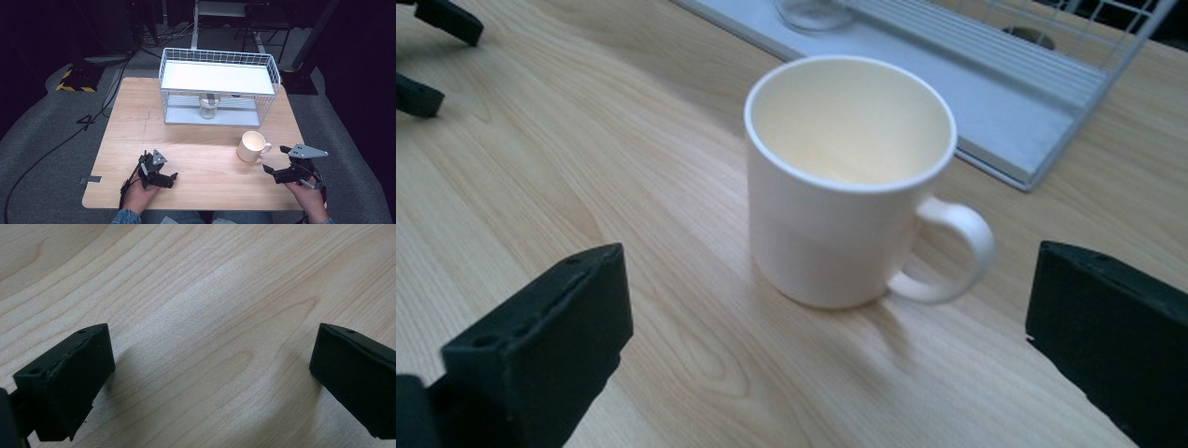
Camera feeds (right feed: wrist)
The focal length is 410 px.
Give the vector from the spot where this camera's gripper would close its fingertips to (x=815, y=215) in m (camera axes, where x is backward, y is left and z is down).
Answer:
(-0.034, 0.000, -0.009)

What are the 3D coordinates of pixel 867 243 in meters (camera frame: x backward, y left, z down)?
(-0.157, -0.029, 0.008)

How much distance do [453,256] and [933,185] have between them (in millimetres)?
243

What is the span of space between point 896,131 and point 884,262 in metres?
0.063

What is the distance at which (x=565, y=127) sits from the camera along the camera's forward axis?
280 millimetres

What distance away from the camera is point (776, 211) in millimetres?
158

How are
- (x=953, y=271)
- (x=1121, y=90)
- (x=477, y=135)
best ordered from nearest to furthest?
(x=953, y=271) < (x=477, y=135) < (x=1121, y=90)

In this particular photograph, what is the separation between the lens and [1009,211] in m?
0.247

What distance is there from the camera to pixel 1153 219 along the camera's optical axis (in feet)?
0.814

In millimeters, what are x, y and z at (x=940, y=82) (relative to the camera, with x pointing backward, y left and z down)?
(-300, -111, -104)

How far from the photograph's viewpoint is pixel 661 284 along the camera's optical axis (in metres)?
0.209

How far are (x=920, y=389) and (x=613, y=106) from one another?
0.890 feet

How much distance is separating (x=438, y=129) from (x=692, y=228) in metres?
0.201

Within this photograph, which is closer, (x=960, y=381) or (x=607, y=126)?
(x=960, y=381)

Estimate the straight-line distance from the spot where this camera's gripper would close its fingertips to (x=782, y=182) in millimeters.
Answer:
39

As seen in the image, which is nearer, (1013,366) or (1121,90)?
(1013,366)

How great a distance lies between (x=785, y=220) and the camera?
6.25 inches

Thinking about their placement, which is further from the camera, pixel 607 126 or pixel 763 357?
pixel 607 126

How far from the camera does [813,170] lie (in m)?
0.218

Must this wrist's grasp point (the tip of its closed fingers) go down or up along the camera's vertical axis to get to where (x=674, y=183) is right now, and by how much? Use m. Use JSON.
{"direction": "up", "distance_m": 0.031}

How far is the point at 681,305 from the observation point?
0.203m

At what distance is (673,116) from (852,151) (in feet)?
0.482

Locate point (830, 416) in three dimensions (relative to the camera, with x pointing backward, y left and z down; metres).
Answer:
(-0.174, -0.017, 0.083)

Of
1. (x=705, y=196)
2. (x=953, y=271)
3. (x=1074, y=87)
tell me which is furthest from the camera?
(x=1074, y=87)

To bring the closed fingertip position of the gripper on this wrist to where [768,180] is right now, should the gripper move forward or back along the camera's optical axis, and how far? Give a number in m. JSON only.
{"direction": "forward", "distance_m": 0.036}

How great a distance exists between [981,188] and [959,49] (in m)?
0.141

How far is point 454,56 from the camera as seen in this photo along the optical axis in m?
0.329
